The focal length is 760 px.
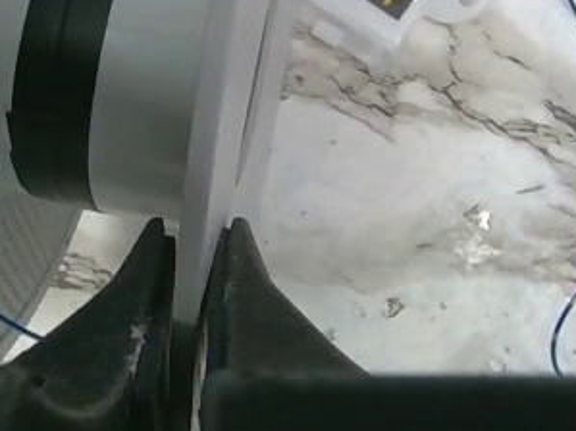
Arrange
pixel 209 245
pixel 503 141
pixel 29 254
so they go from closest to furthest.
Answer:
pixel 209 245, pixel 29 254, pixel 503 141

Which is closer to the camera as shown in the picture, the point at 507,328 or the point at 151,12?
the point at 151,12

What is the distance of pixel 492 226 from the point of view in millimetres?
281

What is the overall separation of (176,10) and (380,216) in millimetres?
161

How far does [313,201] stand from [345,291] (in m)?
0.036

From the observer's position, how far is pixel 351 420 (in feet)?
0.108

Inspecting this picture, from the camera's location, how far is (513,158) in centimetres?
28.0

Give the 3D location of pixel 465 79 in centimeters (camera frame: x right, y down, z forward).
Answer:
(6.5, -5.0, 28.0)

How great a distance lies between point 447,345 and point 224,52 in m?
0.210

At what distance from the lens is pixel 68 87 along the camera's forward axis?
14.2cm

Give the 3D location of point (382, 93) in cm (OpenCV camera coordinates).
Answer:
(3.5, -4.6, 28.4)

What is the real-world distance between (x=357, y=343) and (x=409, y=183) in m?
0.062

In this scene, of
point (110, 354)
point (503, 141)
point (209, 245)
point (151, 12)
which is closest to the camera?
point (110, 354)

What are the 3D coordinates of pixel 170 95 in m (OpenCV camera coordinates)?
(-0.022, -0.023, 0.142)

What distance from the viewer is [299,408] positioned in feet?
0.108

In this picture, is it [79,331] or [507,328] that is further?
[507,328]

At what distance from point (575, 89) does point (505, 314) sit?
0.279 feet

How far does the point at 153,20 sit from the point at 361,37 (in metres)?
0.156

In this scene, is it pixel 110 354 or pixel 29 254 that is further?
pixel 29 254

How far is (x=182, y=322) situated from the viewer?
9.8cm

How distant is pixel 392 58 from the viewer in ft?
0.927

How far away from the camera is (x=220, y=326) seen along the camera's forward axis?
0.092 meters

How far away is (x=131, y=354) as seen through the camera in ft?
0.270
